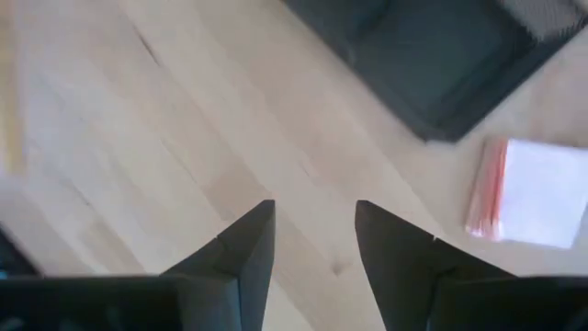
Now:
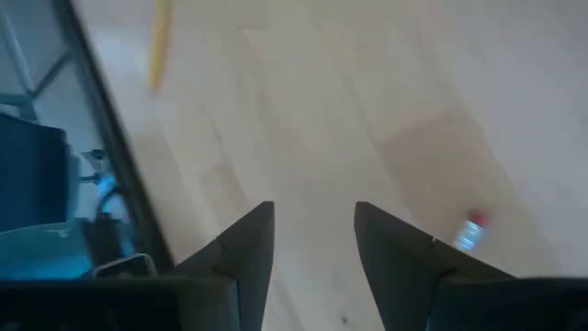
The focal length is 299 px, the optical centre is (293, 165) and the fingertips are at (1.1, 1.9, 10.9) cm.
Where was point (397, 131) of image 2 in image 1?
[212, 180]
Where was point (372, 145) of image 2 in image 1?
[200, 191]
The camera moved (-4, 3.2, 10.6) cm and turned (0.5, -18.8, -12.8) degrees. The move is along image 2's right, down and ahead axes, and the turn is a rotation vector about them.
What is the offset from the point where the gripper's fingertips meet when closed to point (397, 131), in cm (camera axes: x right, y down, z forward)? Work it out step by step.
In image 1: (212, 180)
Lens distortion: small
Corrected for the turn = (212, 180) rotated by (-0.5, 18.8, 12.8) degrees = (310, 175)
Shift in x = 310 − 397 = -87 px
Pixels from centre = 310 − 293 = 17 px
Depth = (focal length × move right − pixels from centre × move ahead) ÷ shift = (299 × (-4) − 17 × 10.6) ÷ (-87) = (-1196 − 180.2) ÷ (-87) = -1376.2 ÷ (-87) = 15.8 cm
Right of the camera = (x − centre x) × depth ÷ focal length = (397 − 293) × 15.8 ÷ 299 = 5.5 cm
Down from the camera = (y − centre y) × depth ÷ focal length = (131 − 165) × 15.8 ÷ 299 = -1.8 cm
Offset = (right, down, depth) − fingertips = (5.5, -1.8, 15.8) − (1.1, 1.9, 10.9) = (4.4, -3.7, 4.9) cm
Between the fingers? no
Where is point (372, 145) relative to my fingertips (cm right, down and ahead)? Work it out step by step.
In image 1: (200, 191)
Lens distortion: small
Corrected for the turn = (200, 191) rotated by (-0.5, 18.8, 12.8) degrees = (297, 183)
Shift in x = 297 − 372 = -75 px
Pixels from centre = 297 − 293 = 4 px
Depth = (focal length × move right − pixels from centre × move ahead) ÷ shift = (299 × (-4) − 4 × 10.6) ÷ (-75) = (-1196 − 42.4) ÷ (-75) = -1238.4 ÷ (-75) = 16.5 cm
Right of the camera = (x − centre x) × depth ÷ focal length = (372 − 293) × 16.5 ÷ 299 = 4.4 cm
Down from the camera = (y − centre y) × depth ÷ focal length = (145 − 165) × 16.5 ÷ 299 = -1.1 cm
Offset = (right, down, depth) − fingertips = (4.4, -1.1, 16.5) − (1.1, 1.9, 10.9) = (3.3, -3.0, 5.6) cm
Between the fingers? no
